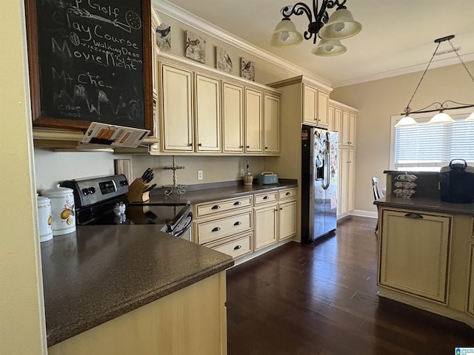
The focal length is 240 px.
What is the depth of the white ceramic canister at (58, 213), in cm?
125.0
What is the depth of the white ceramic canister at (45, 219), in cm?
113.4
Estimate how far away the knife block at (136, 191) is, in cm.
222.3
